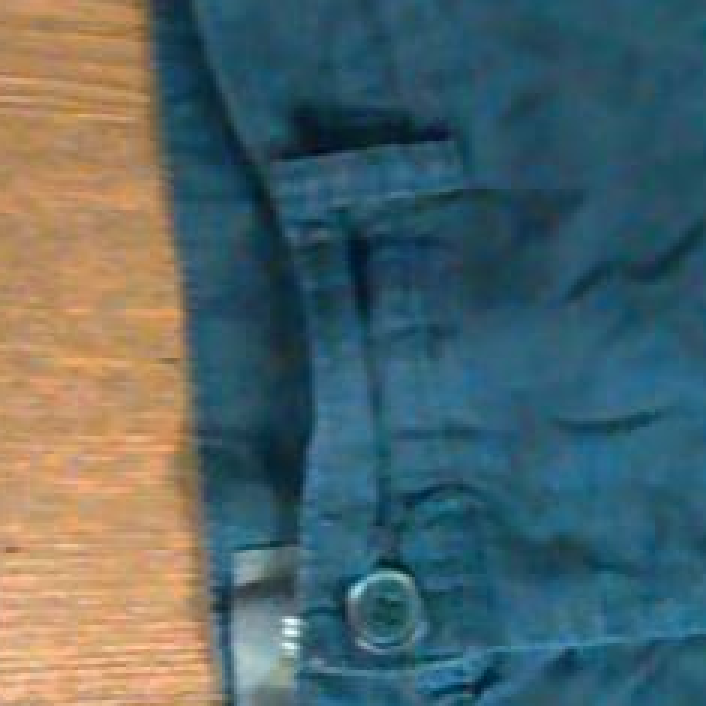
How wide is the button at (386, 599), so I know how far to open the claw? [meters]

About 0.017 meters

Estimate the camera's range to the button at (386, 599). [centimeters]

About 21.9 centimeters

